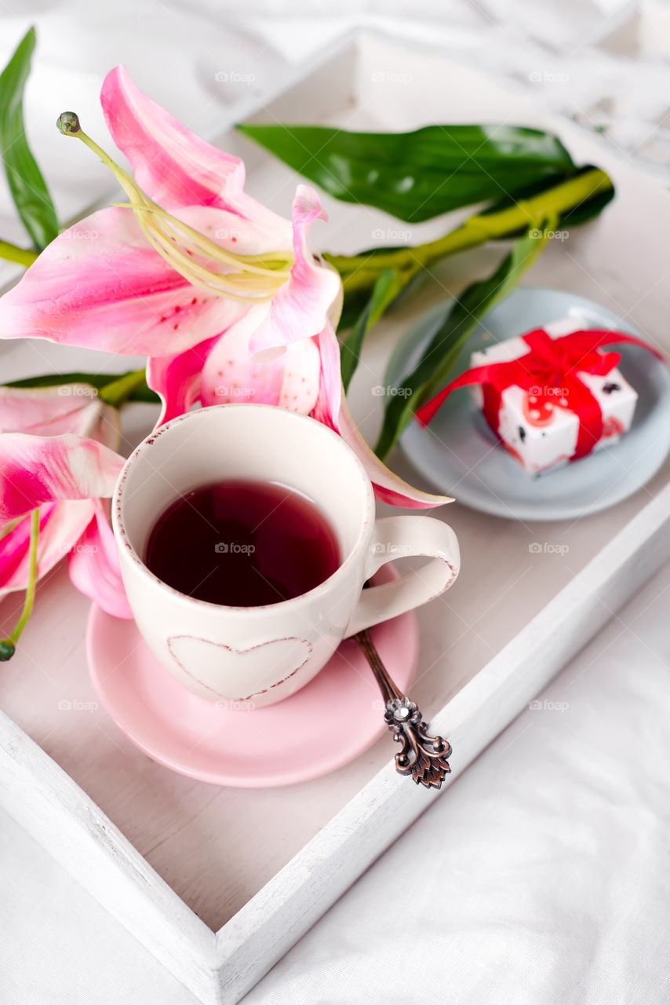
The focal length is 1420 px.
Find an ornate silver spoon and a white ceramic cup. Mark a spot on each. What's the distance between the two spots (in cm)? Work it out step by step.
Ornate silver spoon: pixel (408, 725), depth ~ 53.0 cm
White ceramic cup: pixel (300, 620), depth ~ 49.1 cm
Offset in the image plane ~ 5.8 cm
Depth offset = 53.0 - 49.1 = 3.9 cm
Total distance = sqrt(offset in the image plane**2 + depth offset**2) = sqrt(5.8**2 + 3.9**2) = 7.0 cm
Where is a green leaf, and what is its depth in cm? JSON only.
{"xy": [418, 163], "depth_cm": 72.1}
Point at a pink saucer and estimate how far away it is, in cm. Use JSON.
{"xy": [255, 731], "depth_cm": 54.8}
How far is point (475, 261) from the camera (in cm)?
75.3
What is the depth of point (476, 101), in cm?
81.0
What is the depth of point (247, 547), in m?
0.565
